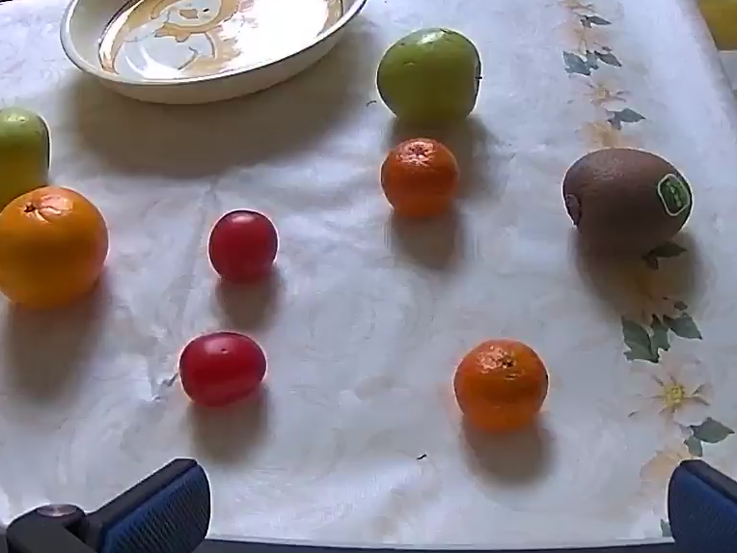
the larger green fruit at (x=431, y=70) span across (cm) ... 5.2
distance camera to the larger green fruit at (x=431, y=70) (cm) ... 34.3
